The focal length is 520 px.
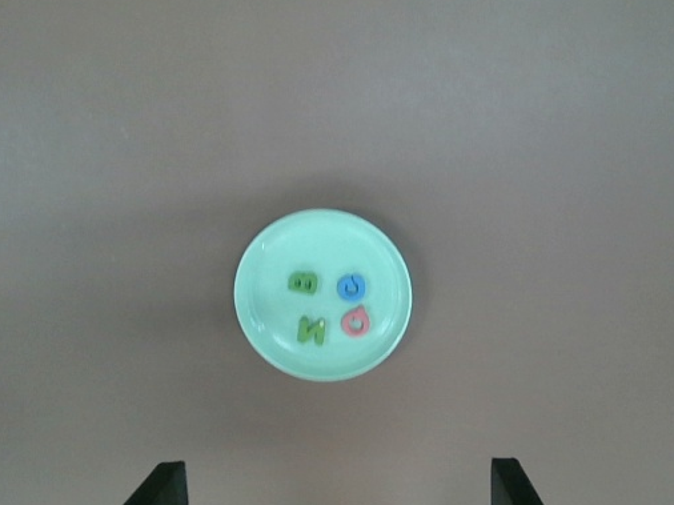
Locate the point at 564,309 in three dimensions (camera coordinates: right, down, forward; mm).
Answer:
(265, 67, 580)

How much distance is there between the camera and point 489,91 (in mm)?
539

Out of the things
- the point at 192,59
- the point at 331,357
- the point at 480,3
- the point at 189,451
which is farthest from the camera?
the point at 189,451

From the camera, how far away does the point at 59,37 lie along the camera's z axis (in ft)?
1.848

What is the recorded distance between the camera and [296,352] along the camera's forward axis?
60.8 cm

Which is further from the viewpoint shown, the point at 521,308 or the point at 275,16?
the point at 521,308

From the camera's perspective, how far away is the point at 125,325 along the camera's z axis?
626mm

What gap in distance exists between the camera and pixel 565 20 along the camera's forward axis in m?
0.519

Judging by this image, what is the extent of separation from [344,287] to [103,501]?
439 millimetres

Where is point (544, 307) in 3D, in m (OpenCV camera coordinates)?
(0.241, 0.064, 0.582)

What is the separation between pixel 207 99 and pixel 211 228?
138mm

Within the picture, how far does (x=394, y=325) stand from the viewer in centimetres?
58.6

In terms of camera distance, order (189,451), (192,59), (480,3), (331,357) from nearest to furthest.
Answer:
(480,3), (192,59), (331,357), (189,451)

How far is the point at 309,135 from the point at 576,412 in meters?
0.459

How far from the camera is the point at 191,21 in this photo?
0.549m

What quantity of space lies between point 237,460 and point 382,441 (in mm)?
188

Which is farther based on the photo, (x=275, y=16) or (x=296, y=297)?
(x=296, y=297)

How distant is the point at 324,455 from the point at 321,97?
1.406ft

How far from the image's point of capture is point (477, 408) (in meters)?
0.614

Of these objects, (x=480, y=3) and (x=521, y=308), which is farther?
(x=521, y=308)

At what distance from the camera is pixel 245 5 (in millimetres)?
542

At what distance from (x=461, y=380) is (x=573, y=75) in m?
0.362

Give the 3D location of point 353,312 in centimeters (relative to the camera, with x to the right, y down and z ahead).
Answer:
(2.0, 7.0, 59.5)
